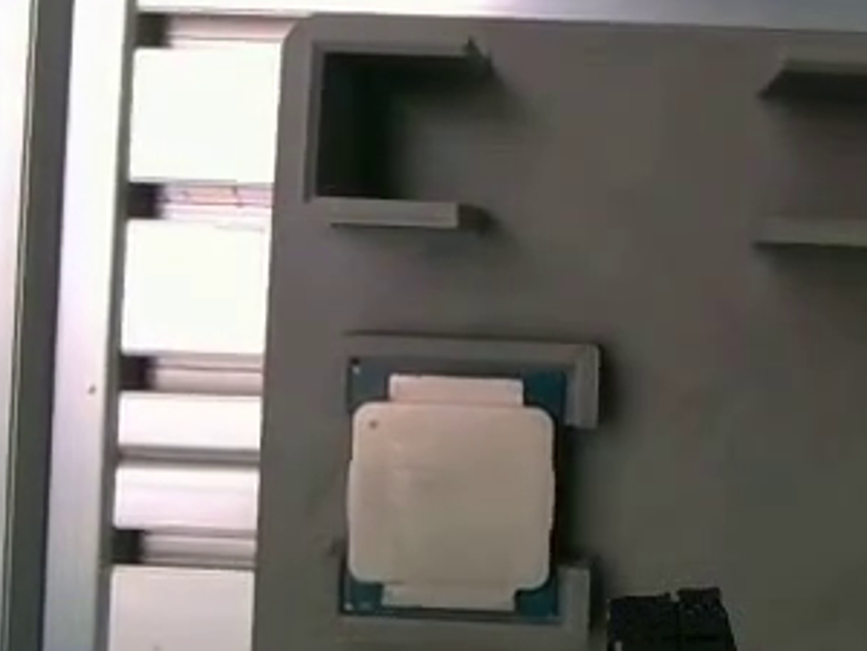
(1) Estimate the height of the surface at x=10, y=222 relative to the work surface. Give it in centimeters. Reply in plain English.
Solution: The surface at x=10, y=222 is 0.0 centimetres above the work surface.
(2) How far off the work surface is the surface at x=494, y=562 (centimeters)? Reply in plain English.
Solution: Measured up from the work surface, the surface at x=494, y=562 is at 2.2 centimetres.
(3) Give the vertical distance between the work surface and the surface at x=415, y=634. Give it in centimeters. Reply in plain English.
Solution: Relative to the work surface, the height of the surface at x=415, y=634 is 1.8 centimetres.
